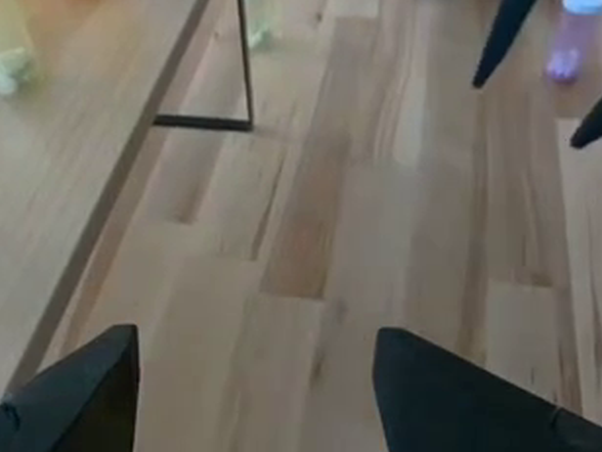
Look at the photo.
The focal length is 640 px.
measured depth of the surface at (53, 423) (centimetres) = 6.5
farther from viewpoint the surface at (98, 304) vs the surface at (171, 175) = surface at (171, 175)
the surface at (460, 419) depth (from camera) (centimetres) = 8.0
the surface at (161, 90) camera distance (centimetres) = 27.5
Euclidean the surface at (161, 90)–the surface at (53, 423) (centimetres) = 22.8
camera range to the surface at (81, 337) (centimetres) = 35.4
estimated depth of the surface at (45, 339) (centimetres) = 19.5
